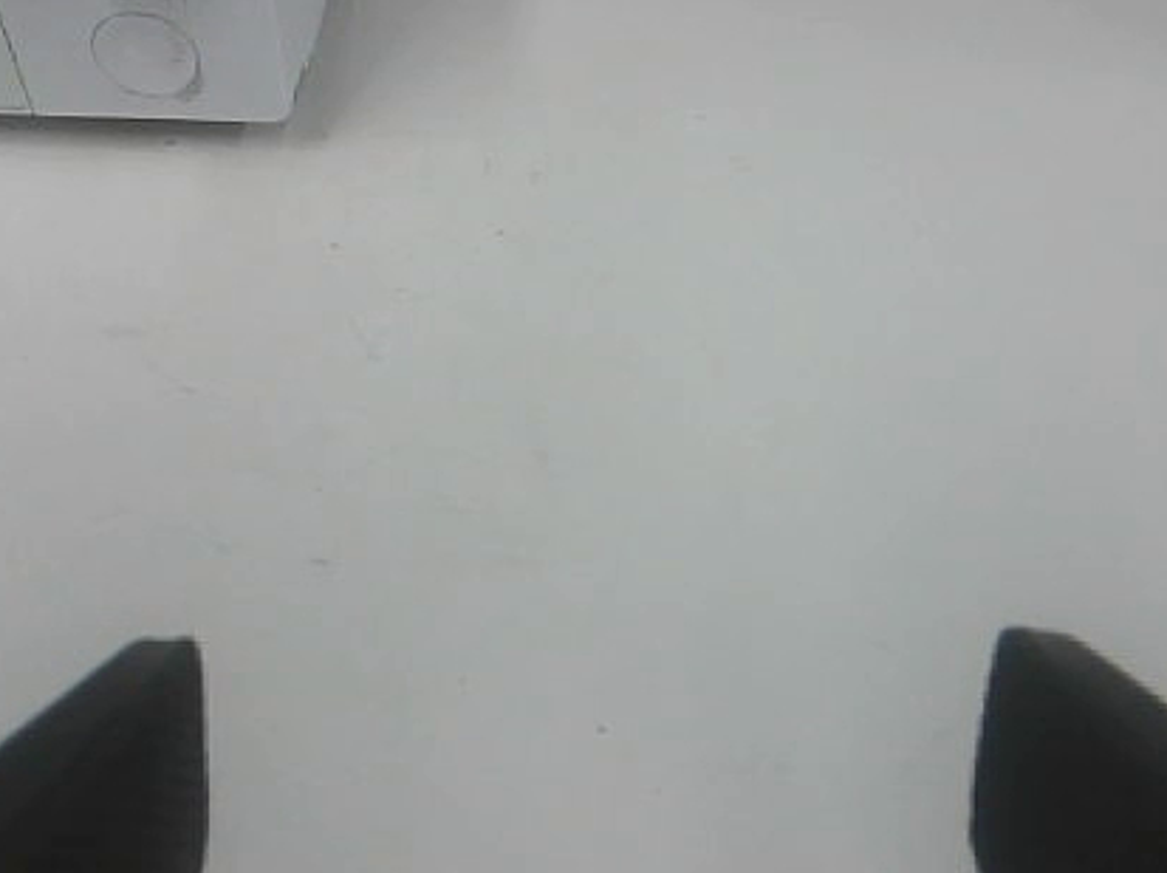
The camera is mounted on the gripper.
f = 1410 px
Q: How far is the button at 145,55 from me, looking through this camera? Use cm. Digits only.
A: 49.3
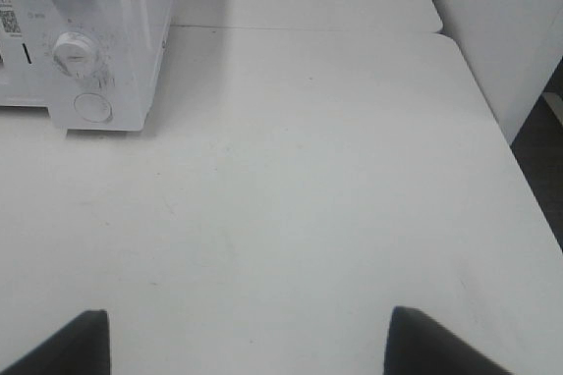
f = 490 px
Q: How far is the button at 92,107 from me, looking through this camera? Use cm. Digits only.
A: 49.3
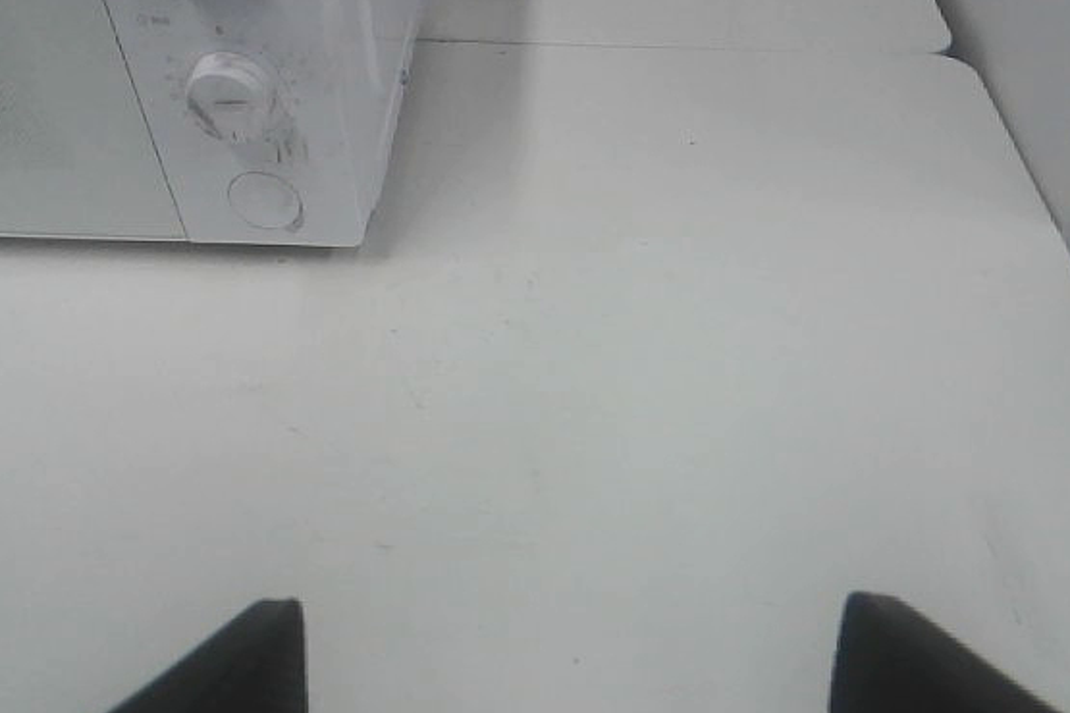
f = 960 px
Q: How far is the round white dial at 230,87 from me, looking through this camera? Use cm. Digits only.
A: 42.7
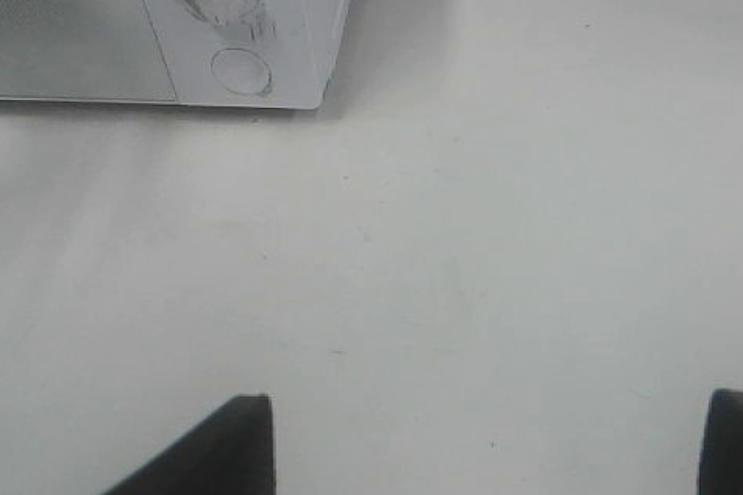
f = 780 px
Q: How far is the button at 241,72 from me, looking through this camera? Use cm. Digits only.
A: 49.3
